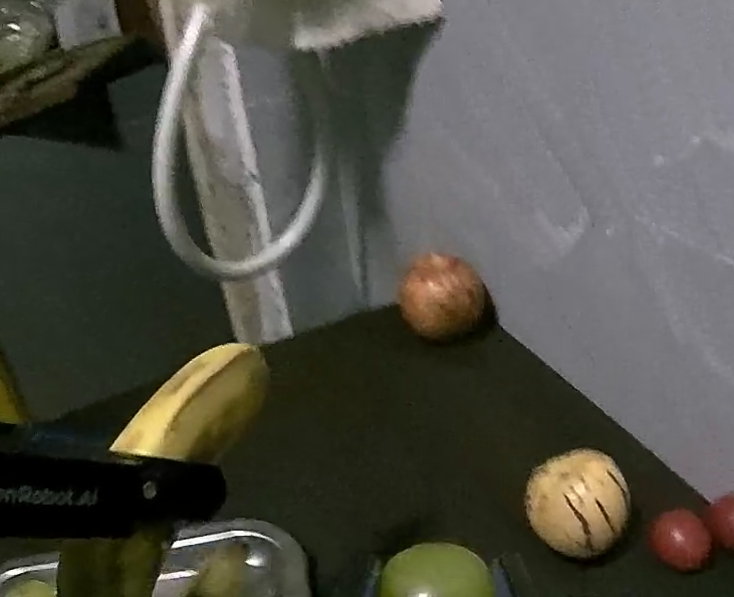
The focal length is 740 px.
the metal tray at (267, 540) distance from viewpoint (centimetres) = 38.9
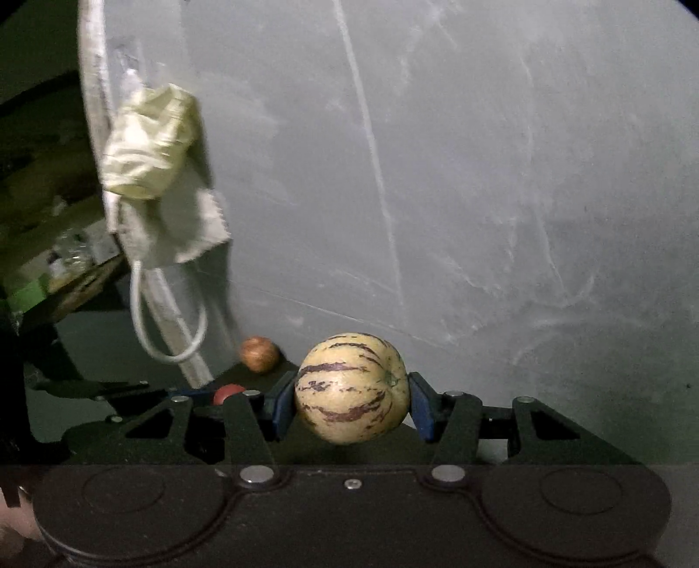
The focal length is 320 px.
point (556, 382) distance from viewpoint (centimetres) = 22.2
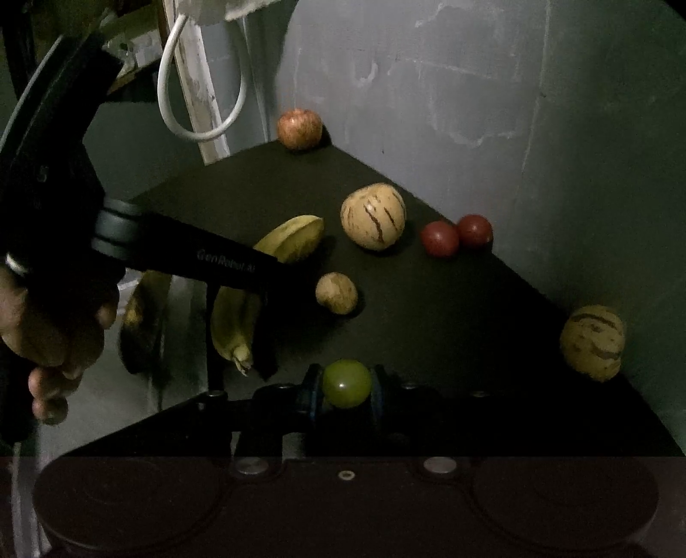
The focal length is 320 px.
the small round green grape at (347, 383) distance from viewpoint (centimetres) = 13.4
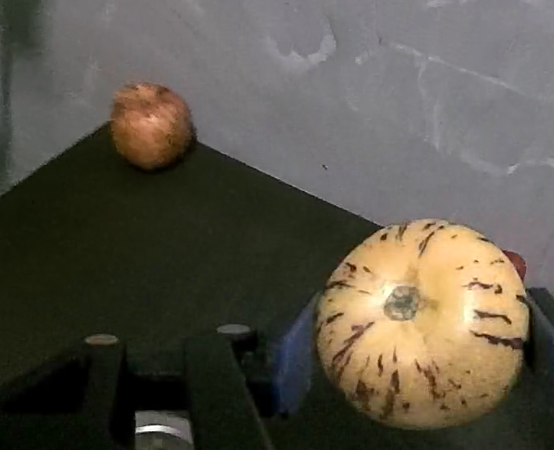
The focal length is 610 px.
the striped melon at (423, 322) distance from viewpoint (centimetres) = 13.1
